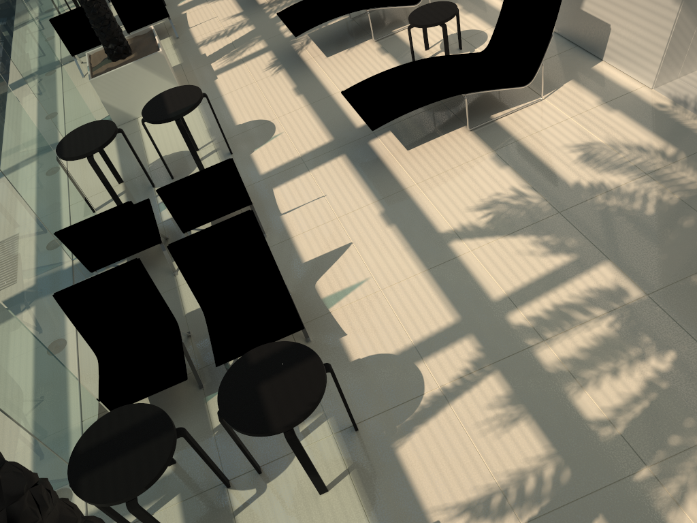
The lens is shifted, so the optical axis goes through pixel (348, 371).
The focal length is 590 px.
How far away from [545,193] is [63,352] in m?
4.38

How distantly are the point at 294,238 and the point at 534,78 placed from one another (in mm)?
3174

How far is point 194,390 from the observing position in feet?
15.6

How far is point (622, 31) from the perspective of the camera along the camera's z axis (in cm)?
585

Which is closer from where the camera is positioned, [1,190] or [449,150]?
[1,190]

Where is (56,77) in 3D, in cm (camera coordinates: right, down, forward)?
(-371, -373, 754)

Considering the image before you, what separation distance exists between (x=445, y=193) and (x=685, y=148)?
205cm

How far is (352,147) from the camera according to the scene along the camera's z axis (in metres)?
6.33

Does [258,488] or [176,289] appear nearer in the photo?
[258,488]

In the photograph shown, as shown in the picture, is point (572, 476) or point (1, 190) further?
point (1, 190)

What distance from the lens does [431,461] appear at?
12.7 feet

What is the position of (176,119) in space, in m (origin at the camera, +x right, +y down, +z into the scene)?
(-1.76, -2.58, 6.06)

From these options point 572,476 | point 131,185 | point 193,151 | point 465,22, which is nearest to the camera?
point 572,476

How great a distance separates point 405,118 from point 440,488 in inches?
173

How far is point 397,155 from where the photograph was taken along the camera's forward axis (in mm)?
6044

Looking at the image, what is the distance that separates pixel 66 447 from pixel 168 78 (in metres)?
5.69

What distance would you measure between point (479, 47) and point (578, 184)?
9.52ft

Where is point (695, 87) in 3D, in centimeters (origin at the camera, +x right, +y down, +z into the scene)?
(326, -267, 557)

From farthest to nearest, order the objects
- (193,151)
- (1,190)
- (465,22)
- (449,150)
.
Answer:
1. (465,22)
2. (193,151)
3. (449,150)
4. (1,190)

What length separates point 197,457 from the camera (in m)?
4.33

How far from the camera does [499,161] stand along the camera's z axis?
5589mm

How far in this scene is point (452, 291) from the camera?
15.5ft

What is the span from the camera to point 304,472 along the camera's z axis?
404 centimetres
